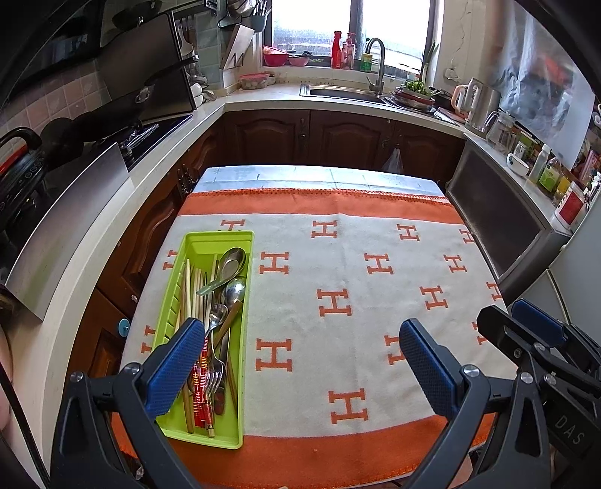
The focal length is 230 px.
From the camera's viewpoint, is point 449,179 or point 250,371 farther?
point 449,179

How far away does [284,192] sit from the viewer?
49.1 cm

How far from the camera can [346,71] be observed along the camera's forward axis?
3.377 ft

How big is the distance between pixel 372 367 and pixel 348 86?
1440 millimetres

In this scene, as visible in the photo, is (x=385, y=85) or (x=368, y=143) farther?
(x=385, y=85)

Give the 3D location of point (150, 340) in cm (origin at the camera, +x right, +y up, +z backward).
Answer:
(-21.6, -12.4, -26.8)

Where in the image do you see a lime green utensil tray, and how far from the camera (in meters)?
[240, 241], 0.360 meters

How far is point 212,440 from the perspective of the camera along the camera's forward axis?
0.182 metres

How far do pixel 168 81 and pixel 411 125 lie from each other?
38.93 inches

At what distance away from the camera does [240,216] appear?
1.442 ft

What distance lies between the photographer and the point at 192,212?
44.5 cm

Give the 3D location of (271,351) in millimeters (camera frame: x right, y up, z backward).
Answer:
(-36, -123, -278)

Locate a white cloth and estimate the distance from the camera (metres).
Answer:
(357, 263), 0.375 metres

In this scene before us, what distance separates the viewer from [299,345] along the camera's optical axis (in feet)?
0.936

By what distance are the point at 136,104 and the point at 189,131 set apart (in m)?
0.193

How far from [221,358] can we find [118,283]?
0.266 meters

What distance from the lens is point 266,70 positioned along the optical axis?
3.371 ft

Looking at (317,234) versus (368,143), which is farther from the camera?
(368,143)

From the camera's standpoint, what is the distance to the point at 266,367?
0.264 m
